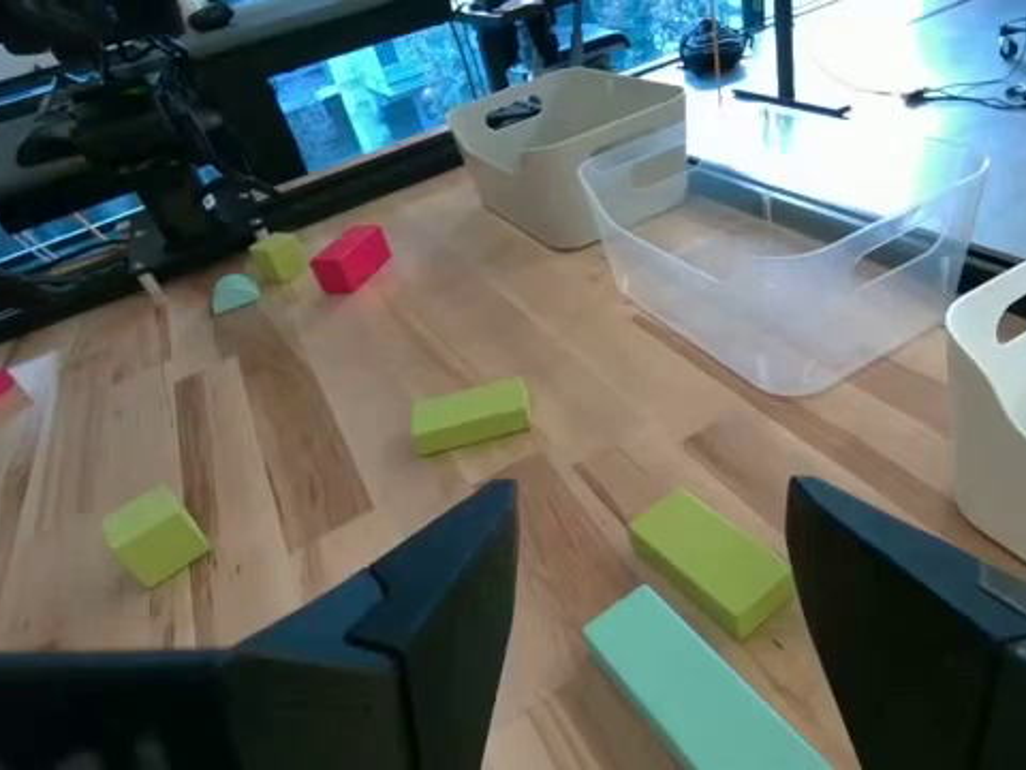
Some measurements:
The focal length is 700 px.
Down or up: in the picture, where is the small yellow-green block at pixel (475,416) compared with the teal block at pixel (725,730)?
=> up
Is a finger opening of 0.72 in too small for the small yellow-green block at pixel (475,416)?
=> yep
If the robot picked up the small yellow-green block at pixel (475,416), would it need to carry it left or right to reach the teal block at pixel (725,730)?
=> right
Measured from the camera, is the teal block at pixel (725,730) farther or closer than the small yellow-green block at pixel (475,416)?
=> closer
